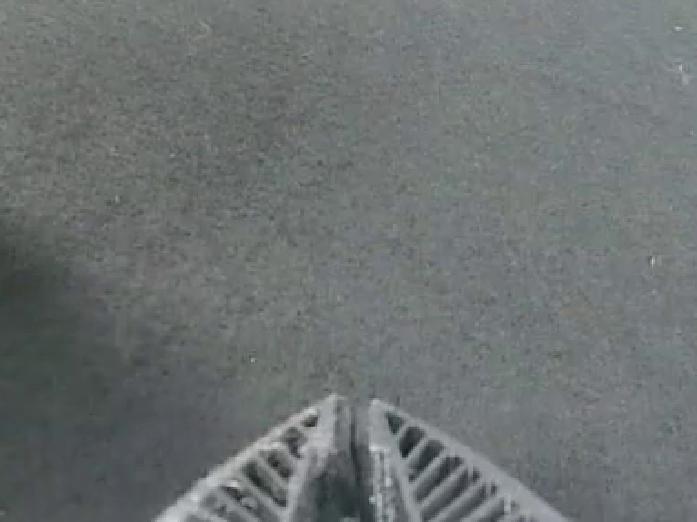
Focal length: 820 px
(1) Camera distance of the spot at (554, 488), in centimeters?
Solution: 18 centimeters
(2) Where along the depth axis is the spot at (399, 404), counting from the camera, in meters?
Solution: 0.19 meters
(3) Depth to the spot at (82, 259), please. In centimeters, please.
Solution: 21 centimeters
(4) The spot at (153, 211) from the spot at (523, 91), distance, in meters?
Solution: 0.11 meters
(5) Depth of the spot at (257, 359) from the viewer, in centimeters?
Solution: 20 centimeters
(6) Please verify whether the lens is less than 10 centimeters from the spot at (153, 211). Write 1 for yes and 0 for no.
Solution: 0
